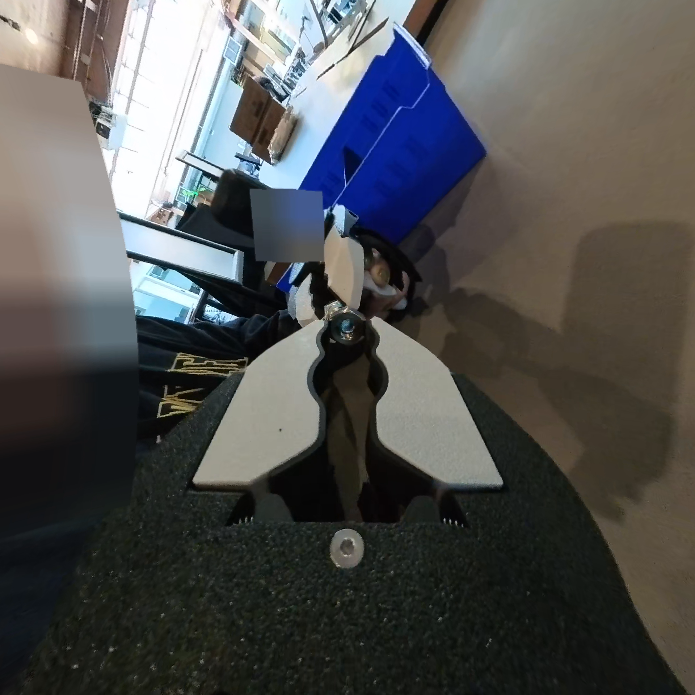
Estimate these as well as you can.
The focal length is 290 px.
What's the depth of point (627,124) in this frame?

194 millimetres

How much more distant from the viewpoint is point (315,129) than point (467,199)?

604 millimetres

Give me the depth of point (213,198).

237 millimetres

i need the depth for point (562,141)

230 millimetres

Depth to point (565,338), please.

183 millimetres

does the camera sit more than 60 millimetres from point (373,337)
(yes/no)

yes

